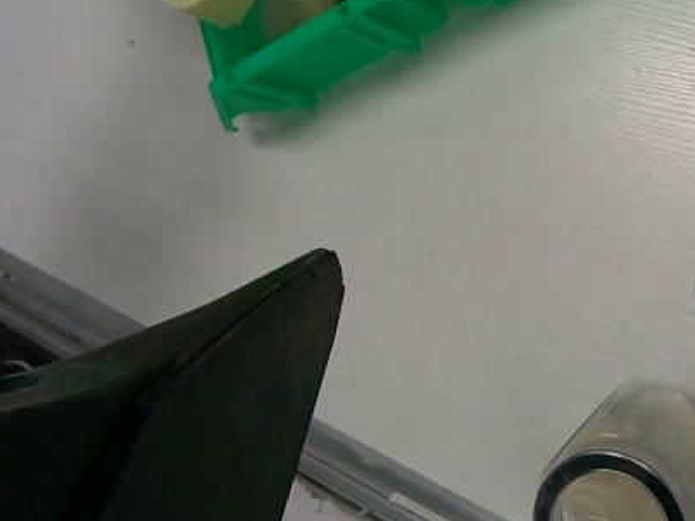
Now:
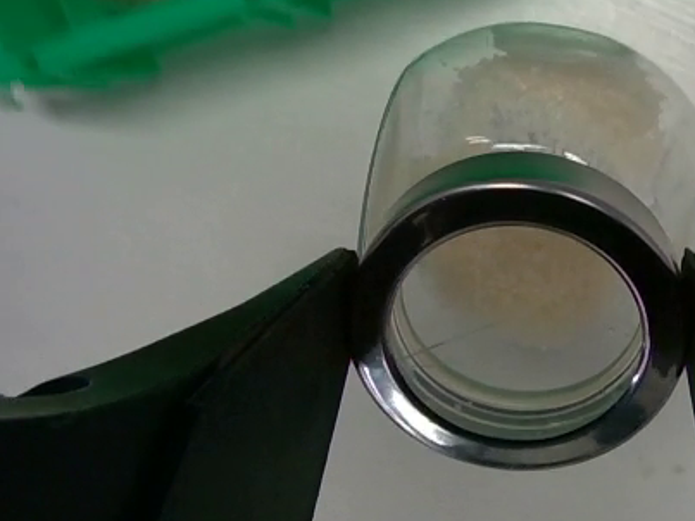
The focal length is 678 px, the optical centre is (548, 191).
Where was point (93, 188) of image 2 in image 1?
[277, 189]
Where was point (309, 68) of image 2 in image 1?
[408, 87]
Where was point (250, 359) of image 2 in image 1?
on the gripper
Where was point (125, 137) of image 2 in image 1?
[296, 150]
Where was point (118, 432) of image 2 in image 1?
on the gripper
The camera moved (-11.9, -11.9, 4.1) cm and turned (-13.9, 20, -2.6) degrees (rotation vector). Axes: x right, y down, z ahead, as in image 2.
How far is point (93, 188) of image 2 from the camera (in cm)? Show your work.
In image 1: (277, 189)
Lens distortion: small
With the camera's turn undone = (277, 189) rotated by (13.9, -20, 2.6) degrees = (-73, -26)
Disparity in y = -26 - 188 = -214 px
Pixels from centre = -26 - 191 = -217 px
Depth = (focal length × move down - pixels from centre × move ahead) / disparity = (678 × (-11.9) - (-217) × 4.1) / (-214) = (-8068.2 - (-889.7)) / (-214) = -7178.5 / (-214) = 33.5 cm
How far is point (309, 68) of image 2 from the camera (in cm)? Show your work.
In image 1: (408, 87)
Lens distortion: small
With the camera's turn undone = (408, 87) rotated by (13.9, -20, 2.6) degrees = (115, -139)
Disparity in y = -139 - 68 = -207 px
Pixels from centre = -139 - 191 = -330 px
Depth = (focal length × move down - pixels from centre × move ahead) / disparity = (678 × (-11.9) - (-330) × 4.1) / (-207) = (-8068.2 - (-1353)) / (-207) = -6715.2 / (-207) = 32.4 cm
